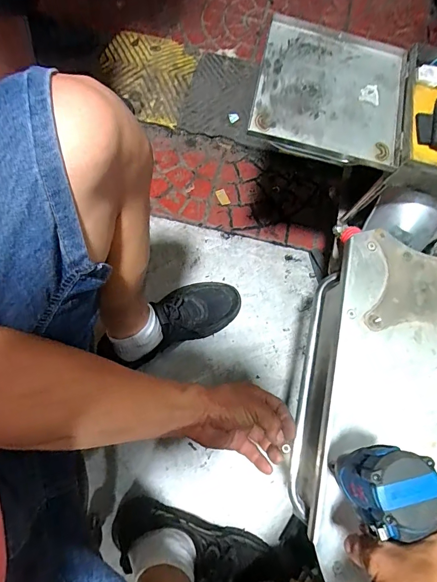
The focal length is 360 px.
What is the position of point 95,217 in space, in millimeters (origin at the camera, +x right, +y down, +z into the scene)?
(-101, -61, 295)

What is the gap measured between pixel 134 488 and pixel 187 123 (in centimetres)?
82.1

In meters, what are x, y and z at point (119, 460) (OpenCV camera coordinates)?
(-0.181, 0.312, 0.657)

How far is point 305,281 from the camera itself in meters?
0.765

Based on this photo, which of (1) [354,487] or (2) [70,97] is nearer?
(2) [70,97]

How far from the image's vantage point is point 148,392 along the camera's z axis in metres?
0.378

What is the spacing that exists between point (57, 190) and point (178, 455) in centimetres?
55.4

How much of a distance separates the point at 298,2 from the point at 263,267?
1.000m

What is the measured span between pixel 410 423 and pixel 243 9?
4.103 feet

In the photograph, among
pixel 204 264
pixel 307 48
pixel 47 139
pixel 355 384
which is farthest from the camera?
pixel 204 264

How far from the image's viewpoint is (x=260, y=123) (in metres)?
0.455

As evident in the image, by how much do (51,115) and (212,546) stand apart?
60.2cm

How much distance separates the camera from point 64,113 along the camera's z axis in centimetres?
24.6

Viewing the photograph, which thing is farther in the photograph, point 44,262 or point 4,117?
point 44,262

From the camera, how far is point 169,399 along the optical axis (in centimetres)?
39.7

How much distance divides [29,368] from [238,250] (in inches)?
21.31

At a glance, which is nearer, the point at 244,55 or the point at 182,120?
the point at 182,120

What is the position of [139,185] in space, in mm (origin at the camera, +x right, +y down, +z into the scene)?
(-74, -98, 335)

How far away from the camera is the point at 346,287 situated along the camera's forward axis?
0.478 metres

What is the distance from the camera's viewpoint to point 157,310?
611mm

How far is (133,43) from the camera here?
1.033 meters

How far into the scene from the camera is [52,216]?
0.866 ft

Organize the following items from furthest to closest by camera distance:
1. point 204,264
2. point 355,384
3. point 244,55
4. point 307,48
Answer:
point 244,55, point 204,264, point 307,48, point 355,384
